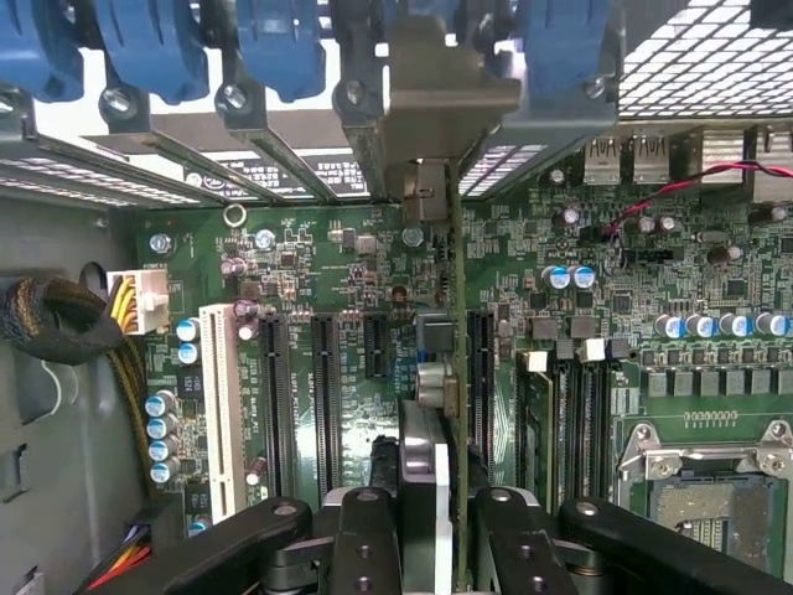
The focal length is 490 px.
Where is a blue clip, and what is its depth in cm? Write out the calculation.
Pixel: (279, 42)
Opposite edges: (240, 52), (322, 48)
Size in the image = √((322 - 240)² + (52 - 48)²) = 82 px
Physical size ≈ 1.2 cm
Distance from the camera = focal length × physical size / size in the image = 490 × 1.2 / 82 = 7.2 cm
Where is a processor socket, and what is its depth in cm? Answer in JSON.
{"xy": [706, 497], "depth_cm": 19.9}
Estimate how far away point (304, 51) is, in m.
0.071
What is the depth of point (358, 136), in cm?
9.5
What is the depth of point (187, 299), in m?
0.194
